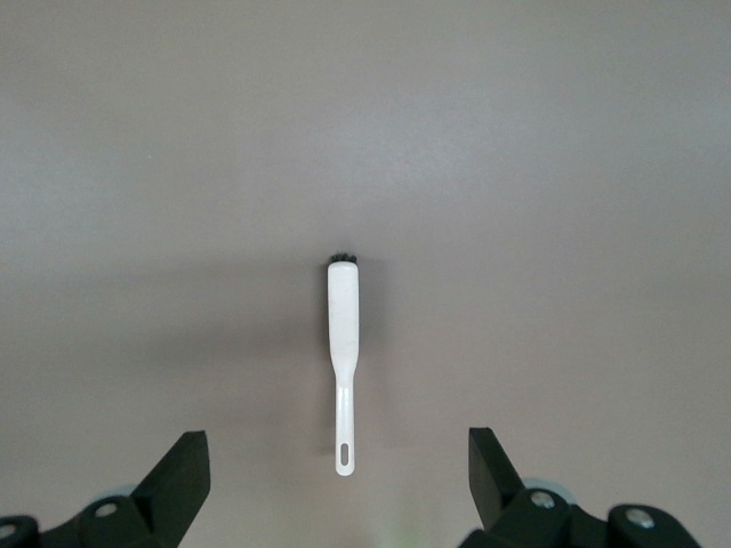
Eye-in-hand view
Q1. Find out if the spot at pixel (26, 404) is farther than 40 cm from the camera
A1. Yep

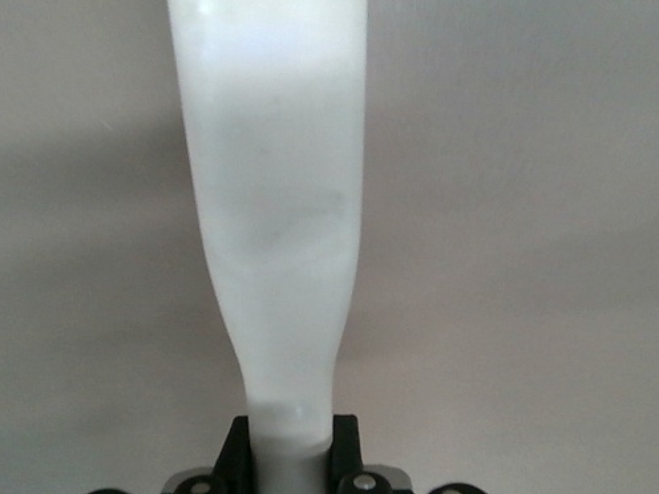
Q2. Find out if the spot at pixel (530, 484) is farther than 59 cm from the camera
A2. Nope

